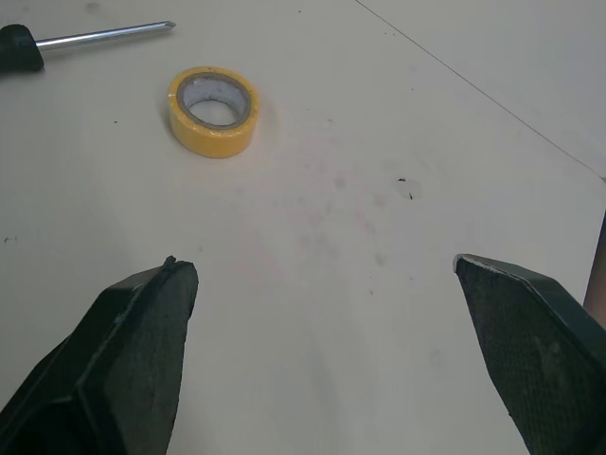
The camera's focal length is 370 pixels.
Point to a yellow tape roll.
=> column 213, row 110
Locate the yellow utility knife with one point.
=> I don't see any yellow utility knife in this image.
